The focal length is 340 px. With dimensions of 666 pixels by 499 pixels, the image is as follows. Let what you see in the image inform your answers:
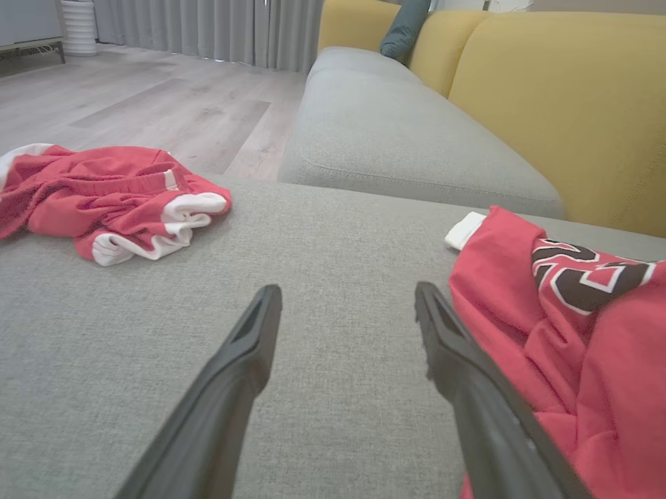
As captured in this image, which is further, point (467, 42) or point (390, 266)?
point (467, 42)

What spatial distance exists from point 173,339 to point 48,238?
167 millimetres

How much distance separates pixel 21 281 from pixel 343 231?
0.820 feet

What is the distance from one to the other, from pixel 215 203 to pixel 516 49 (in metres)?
1.100

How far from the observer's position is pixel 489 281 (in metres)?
0.233

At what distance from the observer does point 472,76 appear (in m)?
1.266

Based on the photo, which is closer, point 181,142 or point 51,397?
point 51,397

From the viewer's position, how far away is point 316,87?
3.629 ft

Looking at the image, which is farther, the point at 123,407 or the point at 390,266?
the point at 390,266

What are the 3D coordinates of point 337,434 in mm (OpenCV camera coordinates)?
(2, 96, 171)

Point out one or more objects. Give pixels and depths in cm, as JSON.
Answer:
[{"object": "garment", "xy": [630, 361], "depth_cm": 15.1}]

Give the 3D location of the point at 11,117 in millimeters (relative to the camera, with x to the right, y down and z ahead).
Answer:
(-1368, -564, 1448)

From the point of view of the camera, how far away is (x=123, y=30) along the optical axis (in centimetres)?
319.5

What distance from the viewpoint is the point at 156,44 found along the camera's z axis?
10.688 ft

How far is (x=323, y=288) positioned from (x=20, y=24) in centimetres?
286.0

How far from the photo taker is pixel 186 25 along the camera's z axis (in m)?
3.182

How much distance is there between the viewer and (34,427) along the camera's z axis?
159 mm

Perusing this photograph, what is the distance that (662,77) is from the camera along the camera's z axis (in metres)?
0.525
